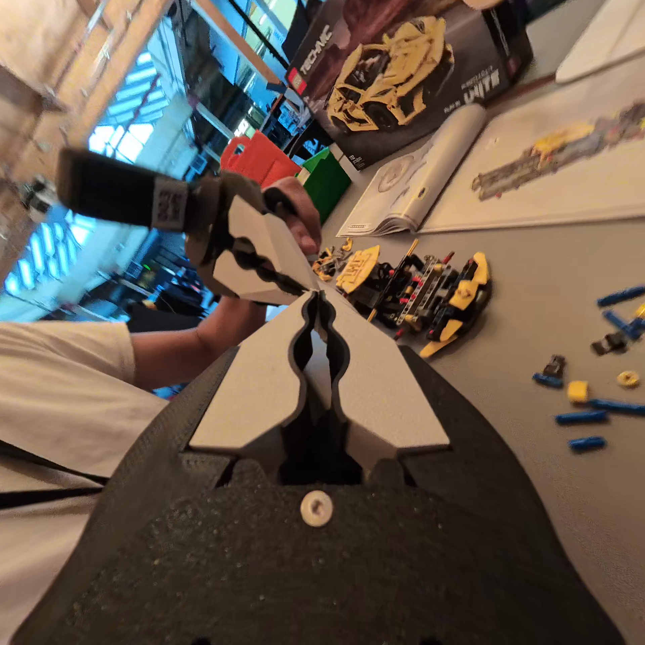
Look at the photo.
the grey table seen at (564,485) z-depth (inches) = 6.2
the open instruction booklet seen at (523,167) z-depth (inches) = 11.7
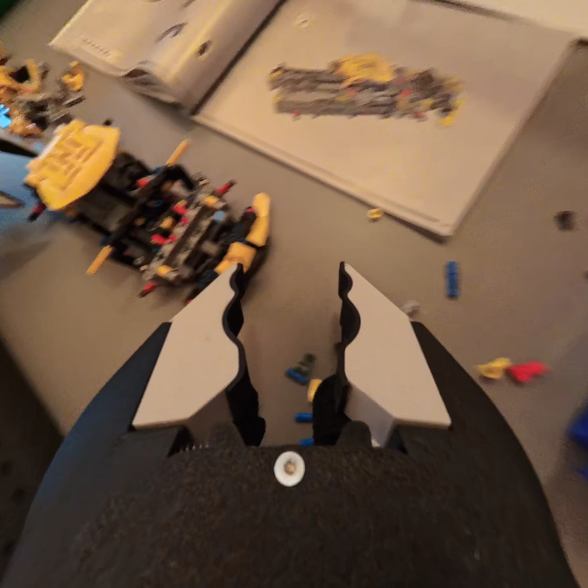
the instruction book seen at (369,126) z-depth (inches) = 8.3
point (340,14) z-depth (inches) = 9.5
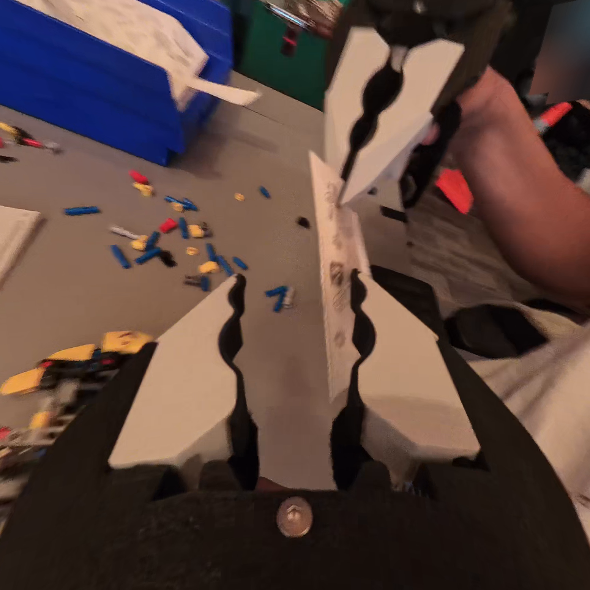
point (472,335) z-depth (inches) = 15.9
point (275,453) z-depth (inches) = 8.7
